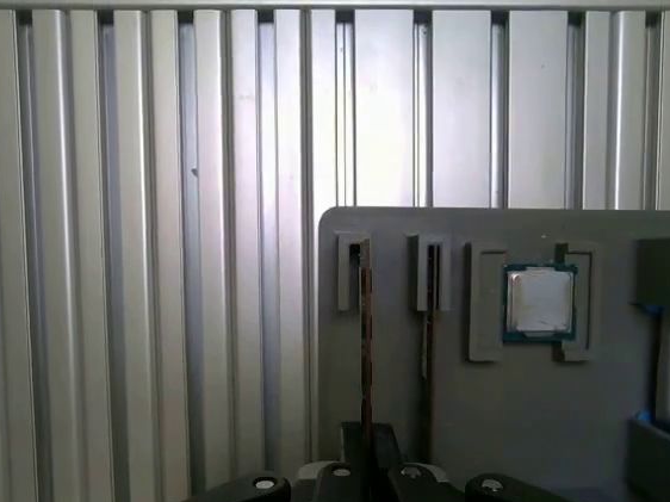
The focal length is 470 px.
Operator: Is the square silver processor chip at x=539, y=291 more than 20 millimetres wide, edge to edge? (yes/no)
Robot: Yes
